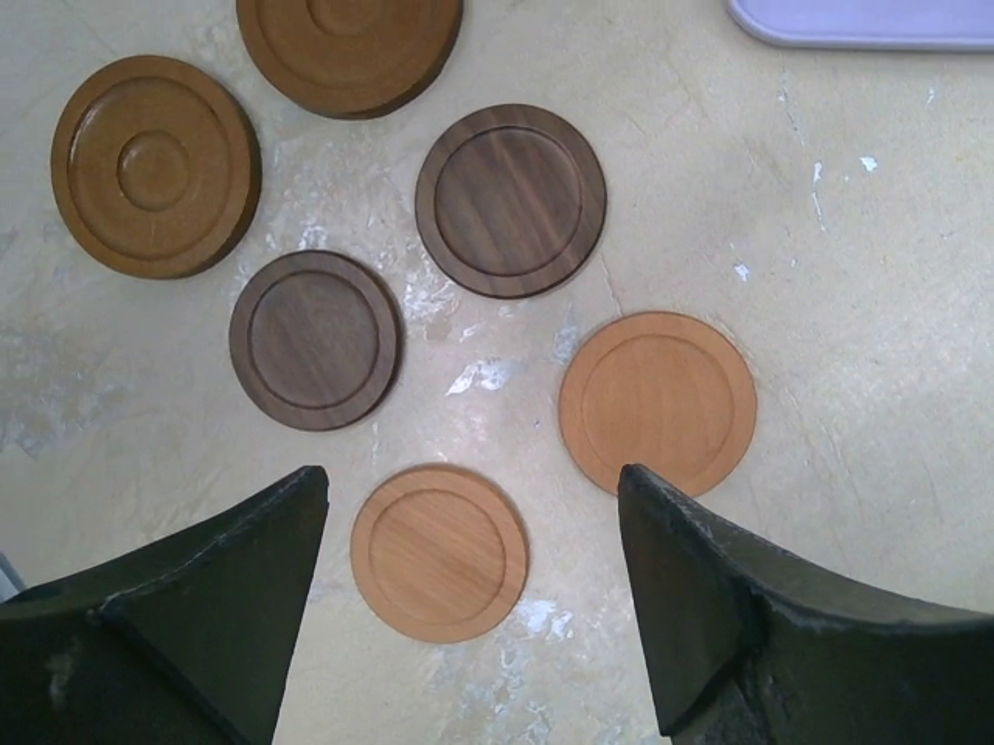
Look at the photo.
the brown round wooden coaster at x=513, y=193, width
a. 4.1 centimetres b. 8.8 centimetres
b.

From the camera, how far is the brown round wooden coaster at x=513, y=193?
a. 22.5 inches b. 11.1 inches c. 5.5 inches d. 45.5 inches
b.

